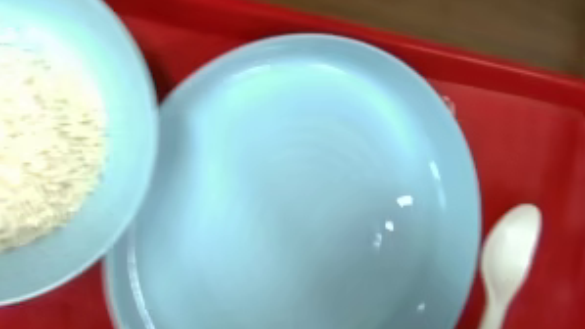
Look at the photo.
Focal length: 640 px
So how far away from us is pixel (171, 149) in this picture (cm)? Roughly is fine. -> It's roughly 27 centimetres from the lens.
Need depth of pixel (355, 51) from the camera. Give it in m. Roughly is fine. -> Approximately 0.29 metres.
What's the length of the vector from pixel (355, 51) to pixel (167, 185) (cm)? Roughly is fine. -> Around 10 centimetres.
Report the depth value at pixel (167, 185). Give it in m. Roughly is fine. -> Maybe 0.27 metres.
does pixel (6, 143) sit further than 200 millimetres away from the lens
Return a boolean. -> true
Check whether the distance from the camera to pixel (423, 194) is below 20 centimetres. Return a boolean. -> false
